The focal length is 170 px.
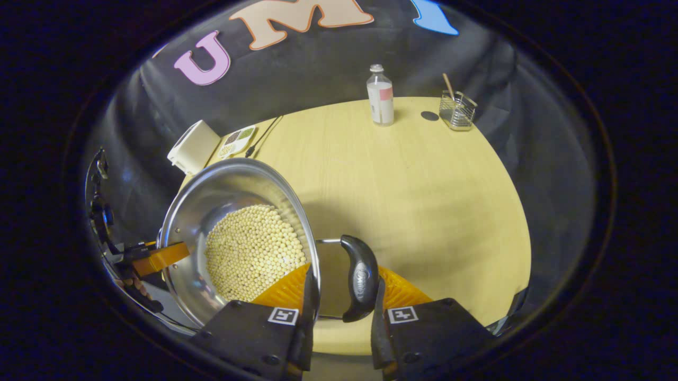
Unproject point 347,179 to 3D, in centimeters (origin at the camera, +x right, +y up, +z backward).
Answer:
(1.6, 3.8, -35.7)

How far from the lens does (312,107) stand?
548 mm

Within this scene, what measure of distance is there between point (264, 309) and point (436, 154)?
1.353 feet

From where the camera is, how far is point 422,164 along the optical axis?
0.329 meters

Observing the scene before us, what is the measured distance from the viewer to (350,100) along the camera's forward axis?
1.722 ft

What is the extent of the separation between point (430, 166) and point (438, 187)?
59mm

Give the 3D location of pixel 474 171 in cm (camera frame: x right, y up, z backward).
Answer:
(29.8, 5.8, -28.6)

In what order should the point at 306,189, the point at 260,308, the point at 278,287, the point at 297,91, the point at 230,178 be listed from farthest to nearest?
the point at 297,91, the point at 306,189, the point at 230,178, the point at 278,287, the point at 260,308

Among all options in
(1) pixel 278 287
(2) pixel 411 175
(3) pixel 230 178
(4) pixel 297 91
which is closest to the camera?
(1) pixel 278 287

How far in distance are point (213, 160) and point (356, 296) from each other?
0.696 metres

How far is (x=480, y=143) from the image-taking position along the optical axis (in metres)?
0.318

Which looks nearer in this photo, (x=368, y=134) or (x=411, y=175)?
(x=411, y=175)

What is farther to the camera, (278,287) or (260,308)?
(278,287)

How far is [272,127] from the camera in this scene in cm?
54.3

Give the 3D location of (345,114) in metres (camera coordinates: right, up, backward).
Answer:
(0.018, 0.290, -0.486)

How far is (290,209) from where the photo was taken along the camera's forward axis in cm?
17.2

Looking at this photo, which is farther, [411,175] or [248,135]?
[248,135]

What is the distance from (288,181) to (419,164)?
11.91 inches

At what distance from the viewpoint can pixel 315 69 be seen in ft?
1.268

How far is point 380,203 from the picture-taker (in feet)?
1.021

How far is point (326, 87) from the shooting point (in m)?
0.462

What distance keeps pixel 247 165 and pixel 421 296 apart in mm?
213

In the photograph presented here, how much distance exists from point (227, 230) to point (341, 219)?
0.203 metres
